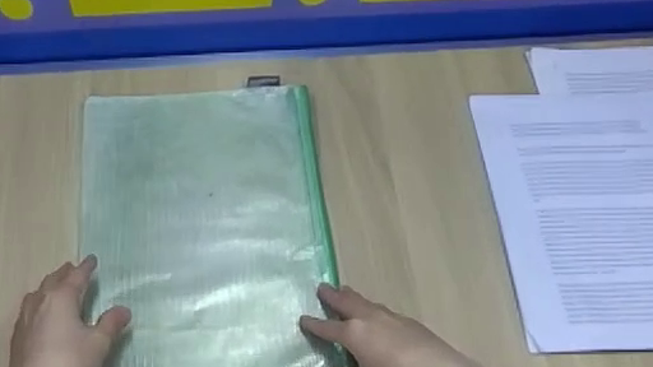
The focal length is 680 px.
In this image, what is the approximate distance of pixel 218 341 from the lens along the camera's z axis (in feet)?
1.916

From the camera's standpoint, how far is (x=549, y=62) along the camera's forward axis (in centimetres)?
81.8

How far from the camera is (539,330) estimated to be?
2.032 ft

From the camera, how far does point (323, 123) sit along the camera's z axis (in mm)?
737

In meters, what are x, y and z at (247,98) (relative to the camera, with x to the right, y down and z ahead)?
(-0.087, -0.091, 0.744)

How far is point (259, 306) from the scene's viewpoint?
2.005 feet

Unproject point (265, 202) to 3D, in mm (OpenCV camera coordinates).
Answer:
(-61, 19, 674)

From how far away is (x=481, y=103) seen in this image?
2.543 ft

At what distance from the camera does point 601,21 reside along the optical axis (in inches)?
34.88

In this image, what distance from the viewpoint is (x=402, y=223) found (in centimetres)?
67.7

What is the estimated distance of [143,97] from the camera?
73.4 cm
